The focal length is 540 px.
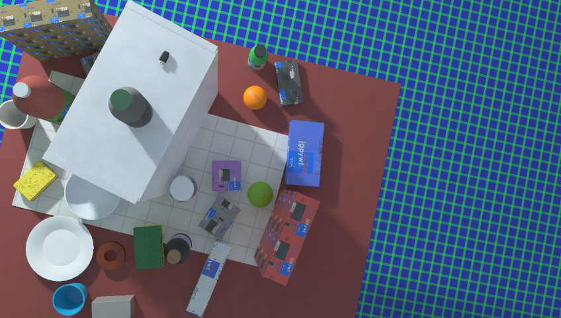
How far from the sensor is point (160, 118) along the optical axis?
3.112ft

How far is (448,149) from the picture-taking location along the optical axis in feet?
8.24

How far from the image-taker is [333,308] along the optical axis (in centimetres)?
148.3

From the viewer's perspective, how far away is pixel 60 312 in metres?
1.32

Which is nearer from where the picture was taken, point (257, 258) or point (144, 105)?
point (144, 105)

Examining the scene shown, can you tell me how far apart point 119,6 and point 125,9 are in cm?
152.7

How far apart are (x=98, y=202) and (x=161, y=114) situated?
1.864 ft

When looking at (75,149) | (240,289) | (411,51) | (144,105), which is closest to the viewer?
(144,105)

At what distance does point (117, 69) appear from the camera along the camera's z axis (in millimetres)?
943

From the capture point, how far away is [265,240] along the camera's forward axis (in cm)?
136.0

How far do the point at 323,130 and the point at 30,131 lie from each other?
0.77m

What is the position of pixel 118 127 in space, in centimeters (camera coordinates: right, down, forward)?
(-28.1, -5.5, 94.0)

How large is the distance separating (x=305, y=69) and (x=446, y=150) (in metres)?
1.25

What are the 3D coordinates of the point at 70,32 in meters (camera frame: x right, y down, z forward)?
(-0.479, -0.288, 1.235)

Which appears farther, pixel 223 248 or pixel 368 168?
pixel 368 168

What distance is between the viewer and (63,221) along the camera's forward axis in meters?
1.39

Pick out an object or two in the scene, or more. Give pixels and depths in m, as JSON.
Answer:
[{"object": "box", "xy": [304, 153], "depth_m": 1.448}]

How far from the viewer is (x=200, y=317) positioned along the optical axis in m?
1.40
